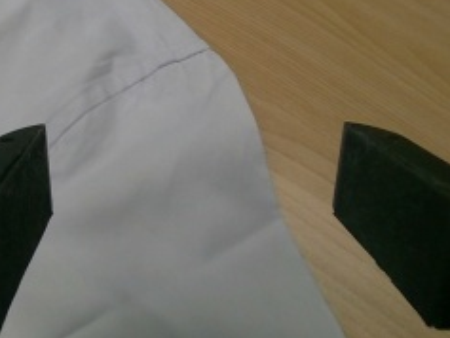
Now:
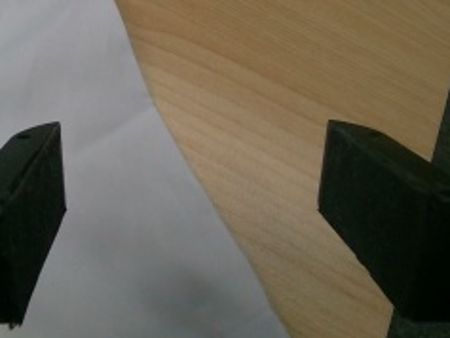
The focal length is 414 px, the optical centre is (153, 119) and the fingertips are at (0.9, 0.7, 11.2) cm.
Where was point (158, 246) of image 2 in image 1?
out of view
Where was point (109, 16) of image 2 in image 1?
[245, 124]
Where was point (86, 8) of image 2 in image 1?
[219, 110]
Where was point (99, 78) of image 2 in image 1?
[231, 183]
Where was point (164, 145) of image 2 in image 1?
[292, 261]
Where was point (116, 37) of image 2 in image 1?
[250, 143]
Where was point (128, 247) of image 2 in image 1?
out of view
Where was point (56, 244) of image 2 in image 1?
out of view
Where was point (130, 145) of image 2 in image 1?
[259, 257]
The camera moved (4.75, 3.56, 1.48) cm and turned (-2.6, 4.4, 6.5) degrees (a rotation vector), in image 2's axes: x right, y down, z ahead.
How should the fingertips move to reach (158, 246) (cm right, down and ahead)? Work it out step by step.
In image 1: out of view, so can't triangulate
Depth ~ 14.9 cm
Right of the camera = (x - centre x) * depth / focal length = (158 - 153) * 14.9 / 414 = 0.2 cm
Down from the camera = (y - centre y) * depth / focal length = (246 - 119) * 14.9 / 414 = 4.6 cm
From the fingertips = (right, down, depth) - fingertips = (0.2, 4.6, 14.9) - (0.9, 0.7, 11.2) = (-0.7, 3.9, 3.7) cm
Is that point where the fingertips would close? no
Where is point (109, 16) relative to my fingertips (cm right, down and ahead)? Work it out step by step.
In image 1: (245, 124)
Lens distortion: small
Corrected for the turn = (245, 124) rotated by (2.6, -4.4, -6.5) degrees = (211, 97)
Parallax in x = 211 - 109 = 102 px
Pixels from centre = 211 - 153 = 58 px
Depth = (focal length * move right - pixels from centre * move ahead) / parallax = (414 * 4.75 - 58 * 1.48) / 102 = (1966.5 - 85.84) / 102 = 1880.66 / 102 = 18.4 cm
Right of the camera = (x - centre x) * depth / focal length = (109 - 153) * 18.4 / 414 = -2.0 cm
Down from the camera = (y - centre y) * depth / focal length = (16 - 119) * 18.4 / 414 = -4.6 cm
From the fingertips = (right, down, depth) - fingertips = (-2.0, -4.6, 18.4) - (0.9, 0.7, 11.2) = (-2.9, -5.3, 7.2) cm
Is that point where the fingertips would close? no
